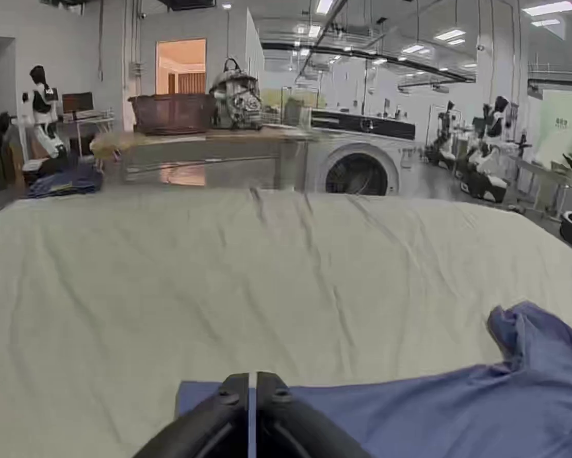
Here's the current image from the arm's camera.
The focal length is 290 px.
quick q: pixel (313,383) farther from cam than pixel (357,136)? nope
Now determine: pixel (111,389) or pixel (37,298), which is farther from the camera? pixel (37,298)
How far is pixel (56,289) from me, looking through this camera? No need to be exact. approximately 360 millimeters
Tell me the distance between the camera and pixel (163,20). No need to be exact. approximately 5008 millimeters
Is pixel (343,331) less than 200 millimeters away from where the picture was taken? nope
